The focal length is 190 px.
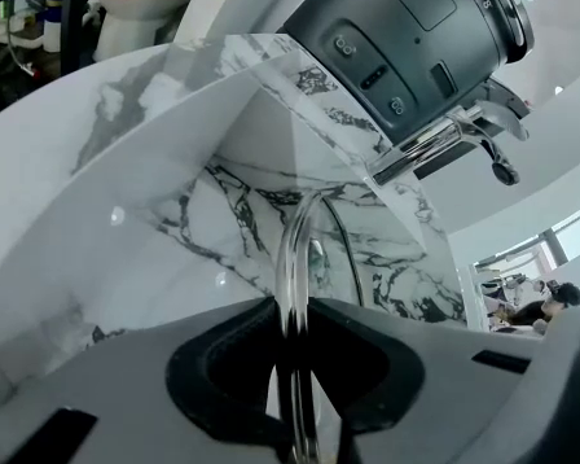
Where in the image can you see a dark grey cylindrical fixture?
(425,5)

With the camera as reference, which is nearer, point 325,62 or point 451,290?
point 451,290

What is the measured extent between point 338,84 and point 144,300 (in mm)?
338

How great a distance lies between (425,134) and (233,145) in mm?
250

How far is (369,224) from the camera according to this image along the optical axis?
0.298 meters

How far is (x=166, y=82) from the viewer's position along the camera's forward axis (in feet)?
0.150

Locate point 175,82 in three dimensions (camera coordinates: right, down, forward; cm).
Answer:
(-3.9, -4.9, 4.8)

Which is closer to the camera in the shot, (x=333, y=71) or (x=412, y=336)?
(x=412, y=336)

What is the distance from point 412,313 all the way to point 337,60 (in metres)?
0.625

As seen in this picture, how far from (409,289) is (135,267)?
0.422 meters

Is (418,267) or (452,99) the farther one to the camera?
(452,99)

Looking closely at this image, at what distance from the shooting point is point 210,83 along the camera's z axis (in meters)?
0.059

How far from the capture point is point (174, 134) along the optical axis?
65 mm

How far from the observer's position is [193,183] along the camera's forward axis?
22.7 cm

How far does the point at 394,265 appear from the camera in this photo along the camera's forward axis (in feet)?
1.253

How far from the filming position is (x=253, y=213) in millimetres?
273

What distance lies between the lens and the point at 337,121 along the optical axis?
252 mm

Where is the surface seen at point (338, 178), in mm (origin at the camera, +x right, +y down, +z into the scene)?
(63, -68, 240)

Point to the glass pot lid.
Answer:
(298, 262)
